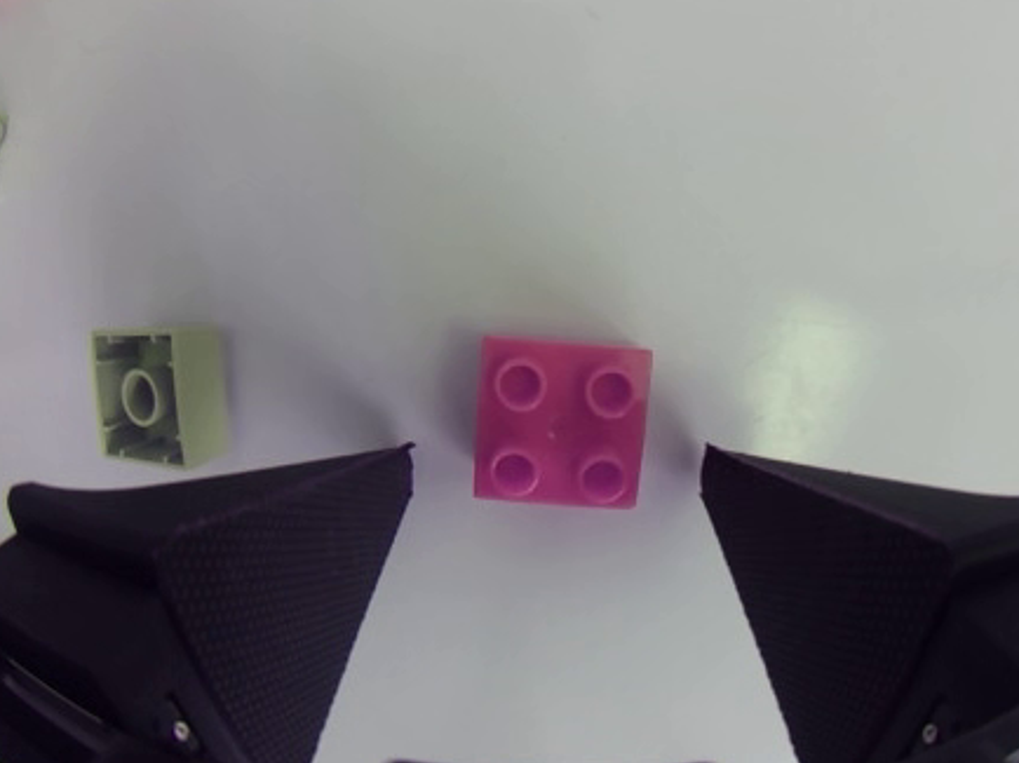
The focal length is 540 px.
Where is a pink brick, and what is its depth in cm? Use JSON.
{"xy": [564, 419], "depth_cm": 9.7}
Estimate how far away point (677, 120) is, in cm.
11.5
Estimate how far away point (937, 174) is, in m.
0.117
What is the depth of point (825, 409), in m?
0.118
